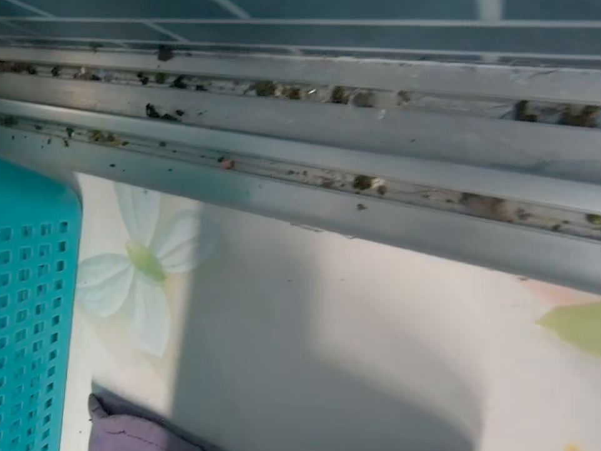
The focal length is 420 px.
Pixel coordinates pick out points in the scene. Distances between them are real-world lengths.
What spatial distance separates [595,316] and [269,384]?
12.8 centimetres

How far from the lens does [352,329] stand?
188 millimetres

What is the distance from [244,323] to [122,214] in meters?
0.093

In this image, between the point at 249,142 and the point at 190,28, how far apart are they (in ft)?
0.195

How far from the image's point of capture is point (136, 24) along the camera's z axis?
22.3cm

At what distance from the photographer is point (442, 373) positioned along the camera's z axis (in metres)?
0.176

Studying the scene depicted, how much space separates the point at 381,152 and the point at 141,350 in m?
0.162

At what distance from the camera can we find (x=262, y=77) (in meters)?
0.251

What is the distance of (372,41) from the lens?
204mm

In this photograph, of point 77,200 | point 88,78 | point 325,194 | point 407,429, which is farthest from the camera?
point 88,78

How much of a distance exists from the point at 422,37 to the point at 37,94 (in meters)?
0.266

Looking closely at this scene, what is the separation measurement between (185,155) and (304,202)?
0.263ft

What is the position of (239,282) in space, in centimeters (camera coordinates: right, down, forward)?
(-3.1, 2.7, 20.6)

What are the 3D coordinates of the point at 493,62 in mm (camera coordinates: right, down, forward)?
(80, -64, 211)

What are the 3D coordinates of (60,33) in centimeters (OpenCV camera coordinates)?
(-15.3, -11.3, 26.1)

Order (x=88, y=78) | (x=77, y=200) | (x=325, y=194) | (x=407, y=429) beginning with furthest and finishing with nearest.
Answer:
(x=88, y=78) → (x=77, y=200) → (x=325, y=194) → (x=407, y=429)

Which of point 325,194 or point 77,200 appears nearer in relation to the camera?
point 325,194

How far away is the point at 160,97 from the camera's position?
0.268 meters

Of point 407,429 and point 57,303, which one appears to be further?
point 57,303

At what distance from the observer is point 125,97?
0.900ft

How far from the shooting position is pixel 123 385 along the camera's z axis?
0.234 metres

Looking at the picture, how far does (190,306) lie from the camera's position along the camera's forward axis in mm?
216
